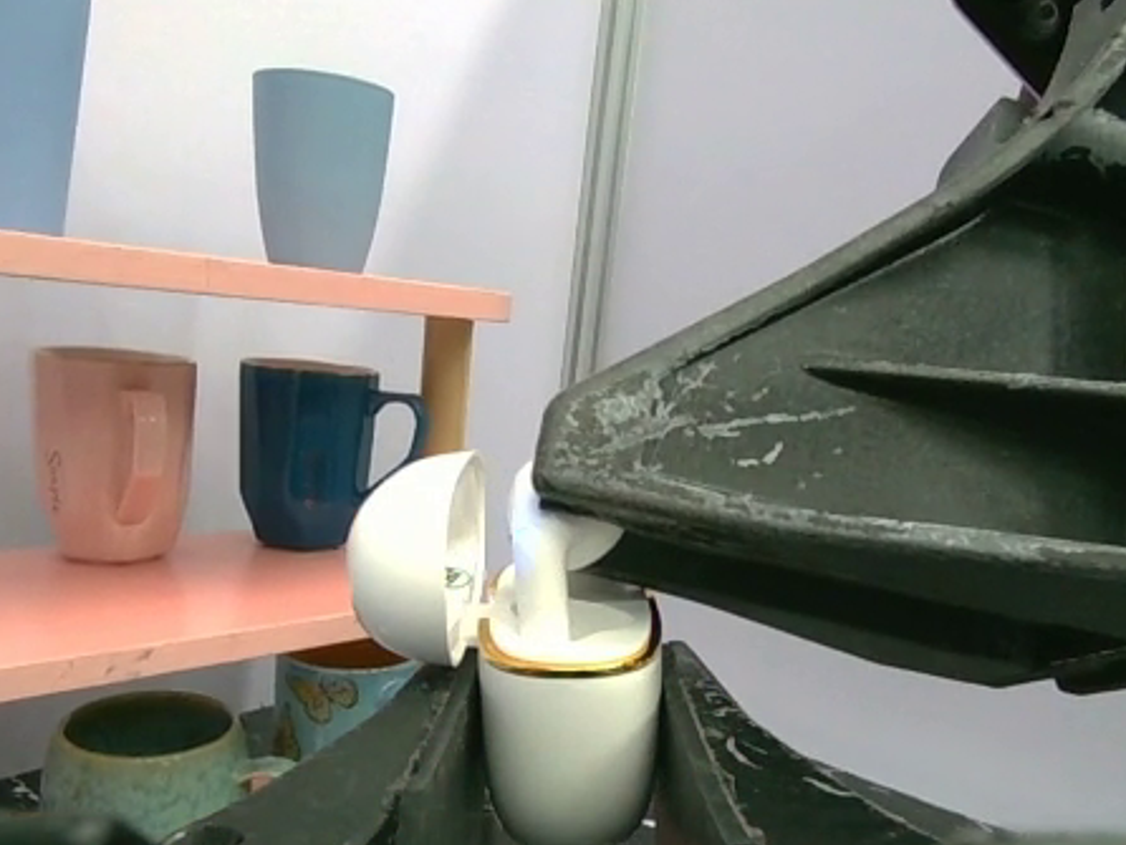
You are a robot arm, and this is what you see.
When the dark blue mug located at (x=309, y=414) and the pink mug located at (x=112, y=404) are compared by distance to the camera, the closer is the pink mug.
Comparing the green mug located at (x=157, y=763) with the charging case located at (x=566, y=641), the object at greater depth is the green mug.
The span of the pink mug located at (x=112, y=404) along its longest direction is 114 millimetres.
